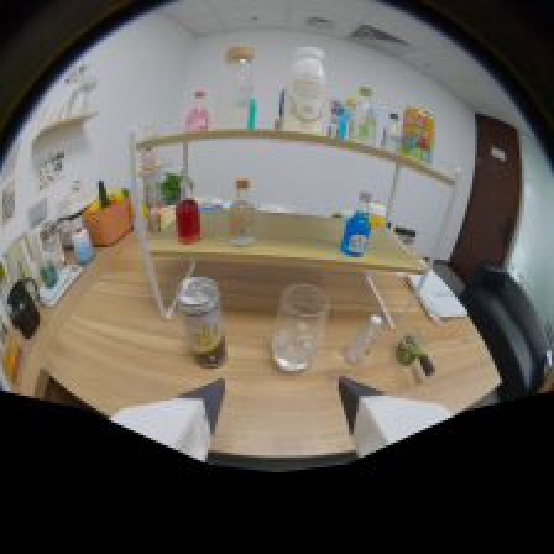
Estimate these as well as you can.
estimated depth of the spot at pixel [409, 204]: 199.2 cm
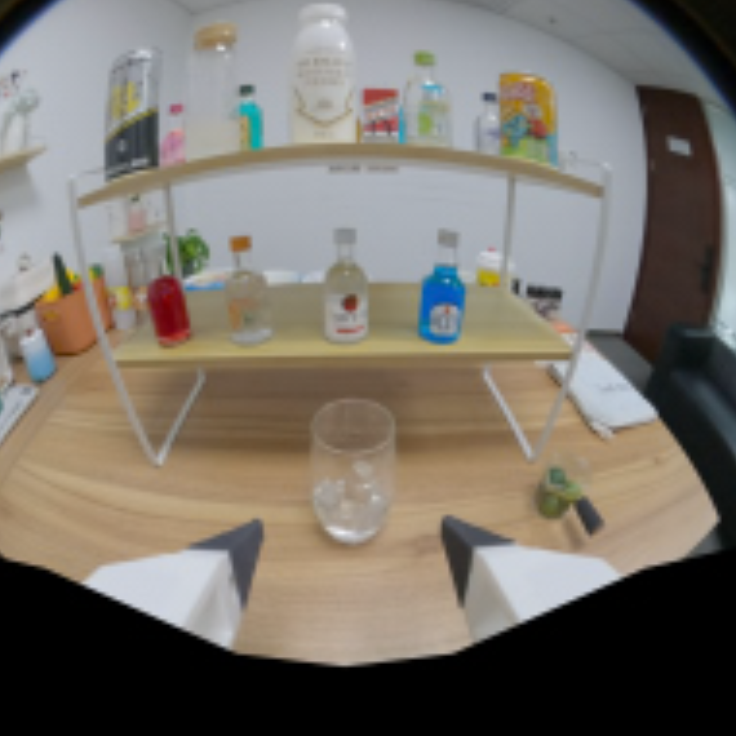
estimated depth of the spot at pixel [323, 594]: 24.7 cm
